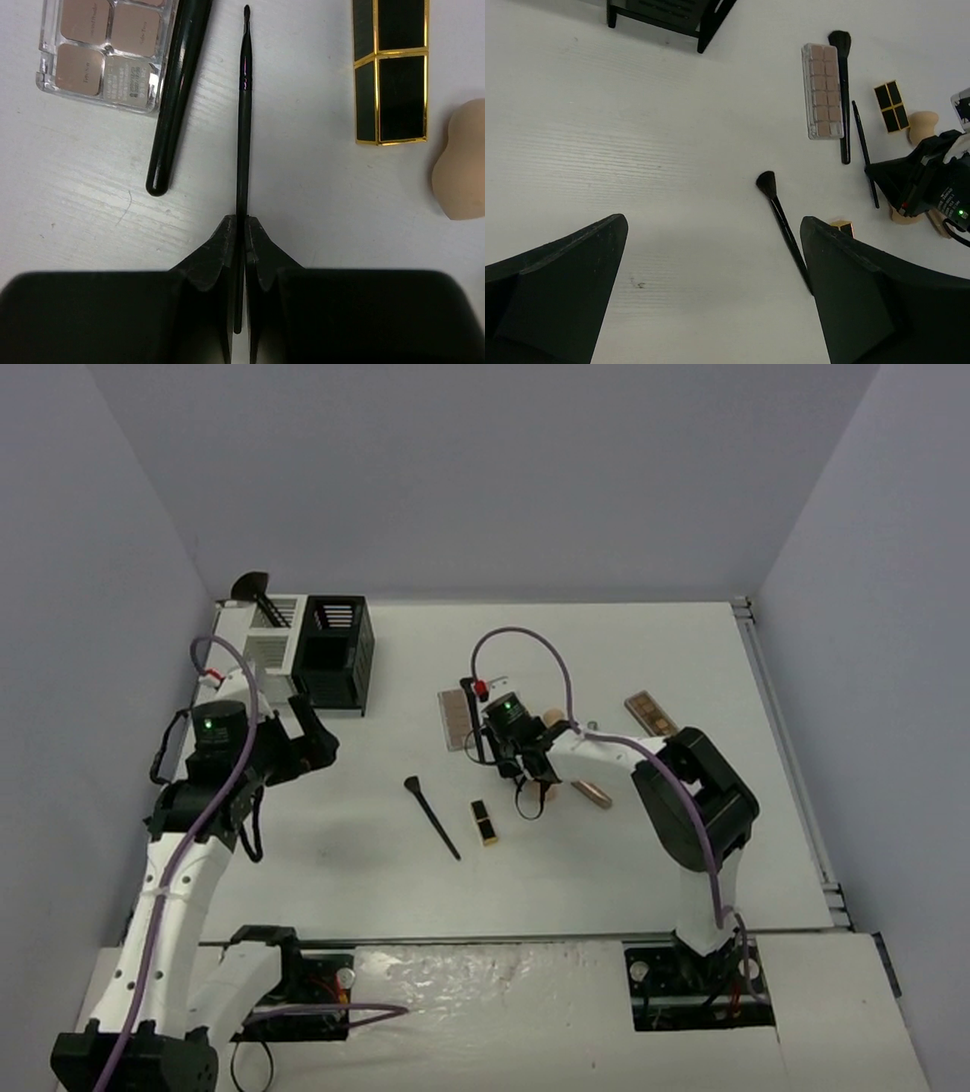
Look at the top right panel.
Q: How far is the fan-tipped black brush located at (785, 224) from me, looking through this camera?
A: 37.2 cm
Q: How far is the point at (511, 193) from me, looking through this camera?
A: 28.1 cm
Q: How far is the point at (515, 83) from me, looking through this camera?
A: 28.5 cm
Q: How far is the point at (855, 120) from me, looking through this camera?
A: 42.8 cm
